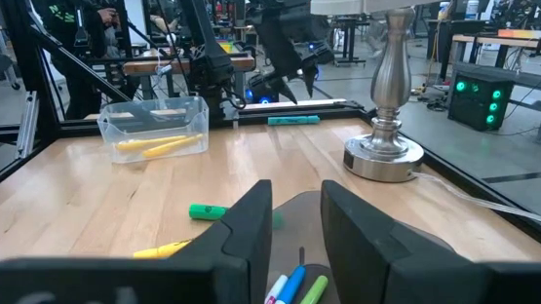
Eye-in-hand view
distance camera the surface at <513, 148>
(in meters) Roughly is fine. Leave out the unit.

2.72

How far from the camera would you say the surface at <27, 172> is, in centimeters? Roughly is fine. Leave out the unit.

57

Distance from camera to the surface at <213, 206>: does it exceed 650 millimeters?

No.

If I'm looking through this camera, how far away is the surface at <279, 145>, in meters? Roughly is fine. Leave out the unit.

0.66

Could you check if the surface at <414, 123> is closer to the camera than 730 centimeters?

Yes.

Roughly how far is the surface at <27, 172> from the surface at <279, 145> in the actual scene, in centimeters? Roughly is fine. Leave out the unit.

47

